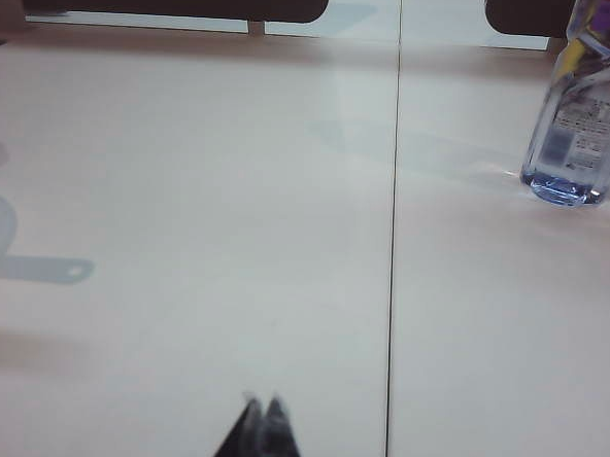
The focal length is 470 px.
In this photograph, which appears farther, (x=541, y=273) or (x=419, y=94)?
(x=419, y=94)

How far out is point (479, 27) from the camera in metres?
0.69

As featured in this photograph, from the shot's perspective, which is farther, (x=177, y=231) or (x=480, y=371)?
(x=177, y=231)

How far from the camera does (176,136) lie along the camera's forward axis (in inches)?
16.85

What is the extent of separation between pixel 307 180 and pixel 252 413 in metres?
0.20

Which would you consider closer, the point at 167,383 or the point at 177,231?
the point at 167,383

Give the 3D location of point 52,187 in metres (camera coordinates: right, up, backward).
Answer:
(-0.193, 0.031, -0.361)

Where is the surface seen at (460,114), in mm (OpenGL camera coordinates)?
(155, 114, -466)

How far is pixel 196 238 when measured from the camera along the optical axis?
1.036ft

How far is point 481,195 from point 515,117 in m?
0.15

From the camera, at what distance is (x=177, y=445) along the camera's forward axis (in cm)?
20.7

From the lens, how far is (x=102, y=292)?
0.909 feet

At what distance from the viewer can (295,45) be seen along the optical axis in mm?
625

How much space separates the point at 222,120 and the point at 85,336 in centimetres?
26.0

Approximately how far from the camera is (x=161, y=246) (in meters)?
0.31

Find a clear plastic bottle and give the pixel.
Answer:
(582, 104)

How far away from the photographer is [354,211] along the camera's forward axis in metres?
0.34

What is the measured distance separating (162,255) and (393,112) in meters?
0.28
